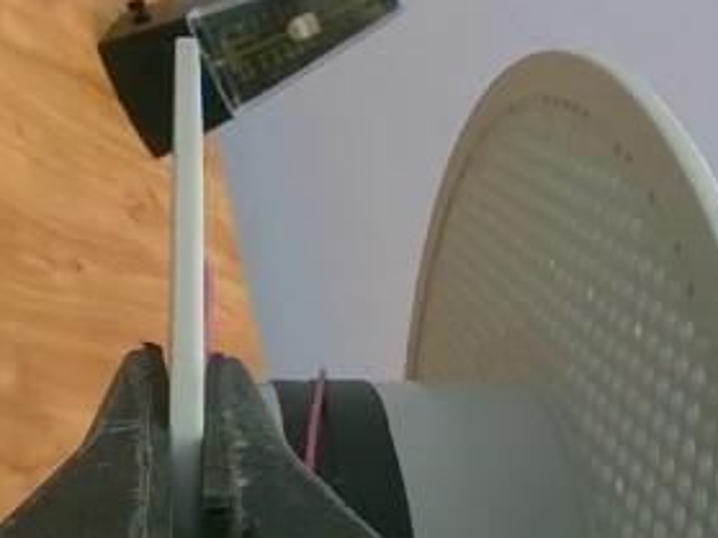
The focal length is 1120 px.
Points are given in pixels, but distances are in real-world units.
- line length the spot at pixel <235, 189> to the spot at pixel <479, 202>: 0.772m
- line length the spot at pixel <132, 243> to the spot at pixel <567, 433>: 0.560m
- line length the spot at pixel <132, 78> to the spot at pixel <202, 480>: 0.684m
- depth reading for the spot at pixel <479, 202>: 0.231m
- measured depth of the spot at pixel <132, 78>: 0.753m
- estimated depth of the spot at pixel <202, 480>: 0.101m
